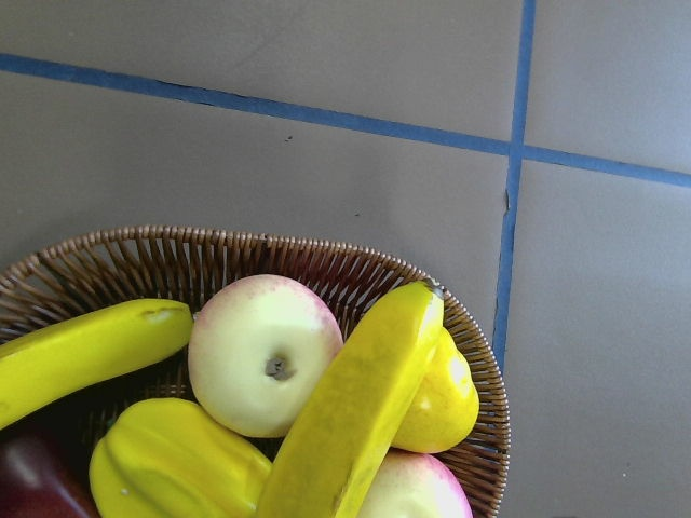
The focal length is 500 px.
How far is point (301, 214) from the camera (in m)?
0.317
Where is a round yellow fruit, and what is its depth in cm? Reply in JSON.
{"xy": [439, 420], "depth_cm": 25.1}
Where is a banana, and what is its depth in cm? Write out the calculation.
Pixel: (92, 348)
Endpoints: (73, 318), (100, 381)
Size in pixels = √((100 - 73)² + (381 - 318)²) = 69 px
Physical size ≈ 3.3 cm
Distance from the camera = focal length · physical size / size in pixels = 500 · 3.3 / 69 = 23.9 cm
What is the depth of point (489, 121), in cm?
34.9
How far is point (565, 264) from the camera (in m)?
0.360
